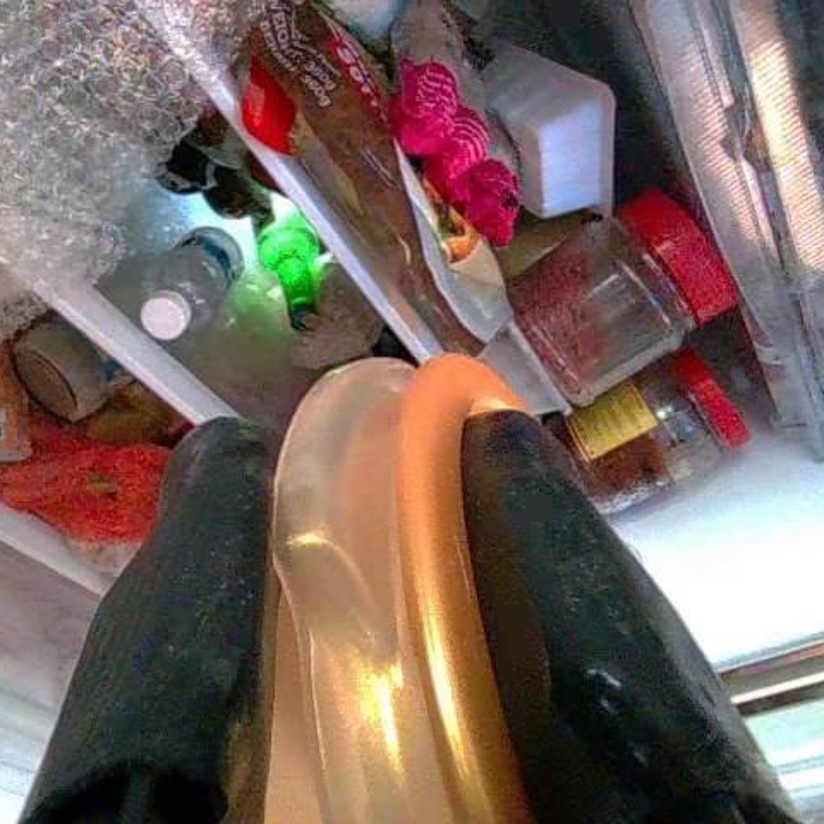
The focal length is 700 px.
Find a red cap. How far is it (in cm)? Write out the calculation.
Location: (654, 215)
Endpoints: (640, 196), (724, 309)
Size in the image = √((724 − 640)² + (309 − 196)²) = 141 px
Physical size ≈ 8.7 cm
Depth = focal length × physical size / size in the image = 700 × 8.7 / 141 = 43.2 cm
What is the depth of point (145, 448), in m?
0.562
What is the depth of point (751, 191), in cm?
36.3
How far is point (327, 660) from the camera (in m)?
0.070
